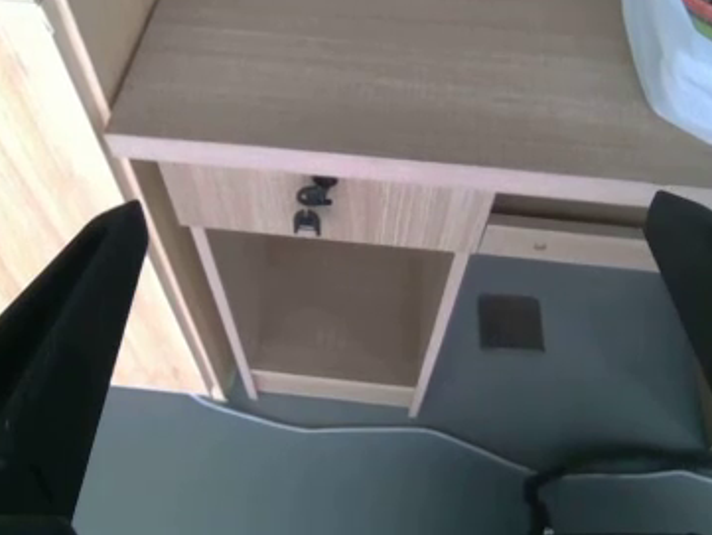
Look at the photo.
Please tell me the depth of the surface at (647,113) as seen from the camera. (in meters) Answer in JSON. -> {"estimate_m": 0.529}
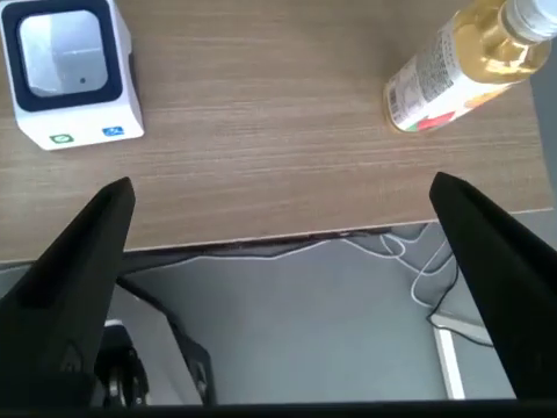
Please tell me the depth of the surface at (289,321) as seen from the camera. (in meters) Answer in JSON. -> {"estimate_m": 1.060}
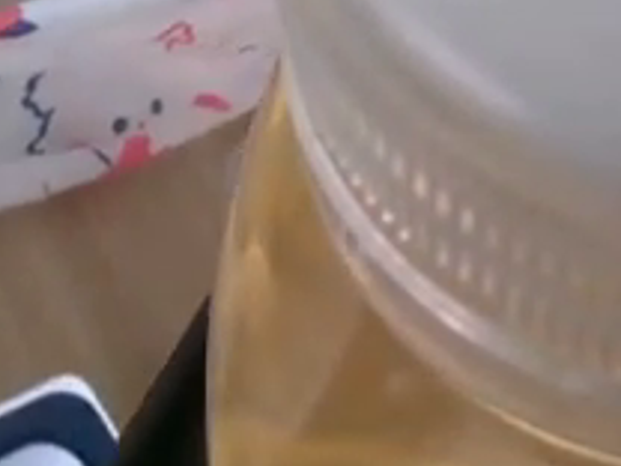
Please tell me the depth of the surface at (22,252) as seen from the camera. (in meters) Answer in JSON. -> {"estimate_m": 0.390}
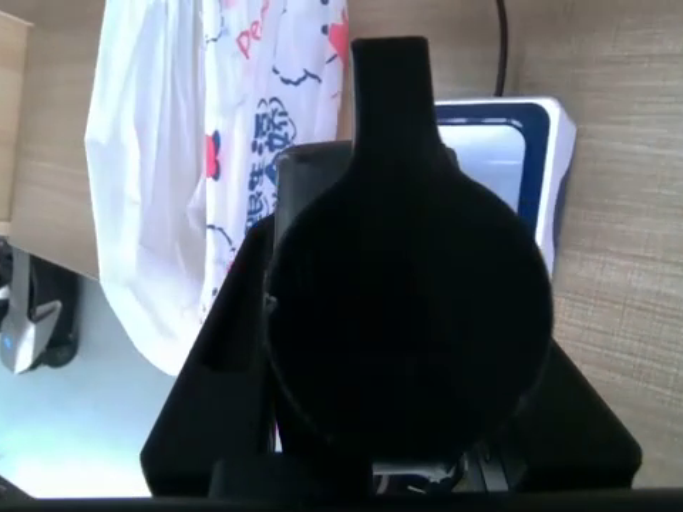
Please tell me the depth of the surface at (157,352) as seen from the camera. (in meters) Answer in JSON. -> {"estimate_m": 0.379}
